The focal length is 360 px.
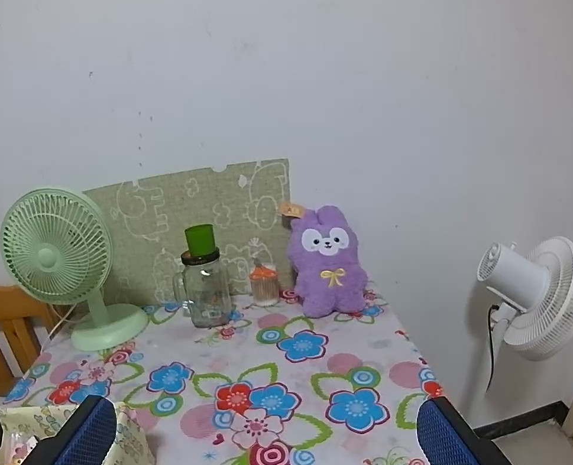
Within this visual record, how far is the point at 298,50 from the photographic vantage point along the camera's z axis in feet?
2.220

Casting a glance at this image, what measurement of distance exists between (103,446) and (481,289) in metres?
0.949

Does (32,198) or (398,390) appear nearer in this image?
(398,390)

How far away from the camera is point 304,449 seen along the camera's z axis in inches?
13.97

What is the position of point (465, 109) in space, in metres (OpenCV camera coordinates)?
(0.405, -0.294, 0.730)

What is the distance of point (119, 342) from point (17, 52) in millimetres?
710

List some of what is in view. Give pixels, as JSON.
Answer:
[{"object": "glass jar", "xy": [206, 294]}]

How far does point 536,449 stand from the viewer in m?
0.937

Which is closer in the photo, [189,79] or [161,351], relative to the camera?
[161,351]

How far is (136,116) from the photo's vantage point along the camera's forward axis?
68.1cm

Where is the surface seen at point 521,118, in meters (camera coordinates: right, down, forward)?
(0.578, -0.308, 0.740)

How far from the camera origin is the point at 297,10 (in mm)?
653

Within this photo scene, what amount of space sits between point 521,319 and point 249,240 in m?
0.629

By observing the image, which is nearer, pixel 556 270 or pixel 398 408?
pixel 398 408

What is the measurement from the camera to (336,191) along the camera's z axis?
759mm

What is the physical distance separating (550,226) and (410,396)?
2.414ft

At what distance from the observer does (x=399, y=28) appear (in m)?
0.674

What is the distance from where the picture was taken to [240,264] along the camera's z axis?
0.782 m
